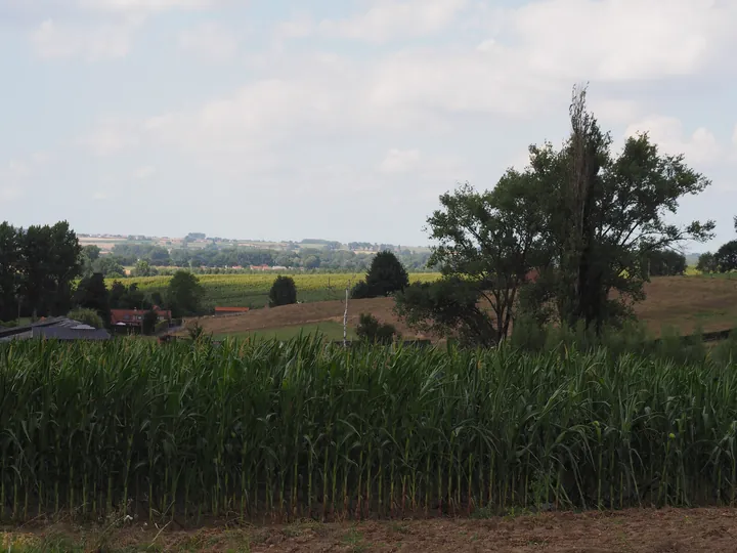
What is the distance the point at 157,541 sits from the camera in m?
6.72

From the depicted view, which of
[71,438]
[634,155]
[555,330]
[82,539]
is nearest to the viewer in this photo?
[82,539]

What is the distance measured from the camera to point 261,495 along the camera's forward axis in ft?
26.1

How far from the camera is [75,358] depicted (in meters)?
8.67

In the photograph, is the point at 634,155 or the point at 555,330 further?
the point at 634,155

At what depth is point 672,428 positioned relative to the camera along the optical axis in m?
8.38

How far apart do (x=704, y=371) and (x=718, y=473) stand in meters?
1.90

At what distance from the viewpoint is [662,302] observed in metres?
62.5

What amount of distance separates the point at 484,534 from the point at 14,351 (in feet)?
17.6

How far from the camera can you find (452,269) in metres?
42.8

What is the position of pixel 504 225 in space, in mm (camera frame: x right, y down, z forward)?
(6989, -2611, 41562)

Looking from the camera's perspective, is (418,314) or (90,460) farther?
(418,314)

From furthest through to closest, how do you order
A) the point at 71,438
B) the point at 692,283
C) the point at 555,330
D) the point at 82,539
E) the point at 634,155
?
1. the point at 692,283
2. the point at 634,155
3. the point at 555,330
4. the point at 71,438
5. the point at 82,539

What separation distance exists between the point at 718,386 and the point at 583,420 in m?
1.74

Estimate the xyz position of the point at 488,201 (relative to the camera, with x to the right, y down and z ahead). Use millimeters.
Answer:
(6300, -3941, 42250)

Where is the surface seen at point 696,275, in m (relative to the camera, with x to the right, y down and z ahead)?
(30.23, -0.05, 74.31)

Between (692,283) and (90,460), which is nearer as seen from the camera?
(90,460)

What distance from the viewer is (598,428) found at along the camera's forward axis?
26.0 feet

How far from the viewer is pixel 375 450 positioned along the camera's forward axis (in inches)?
310

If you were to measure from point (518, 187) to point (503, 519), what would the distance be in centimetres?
3474

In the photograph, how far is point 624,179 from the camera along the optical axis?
39594 mm

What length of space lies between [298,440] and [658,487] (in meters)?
3.79

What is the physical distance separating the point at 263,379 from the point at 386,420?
1270 millimetres
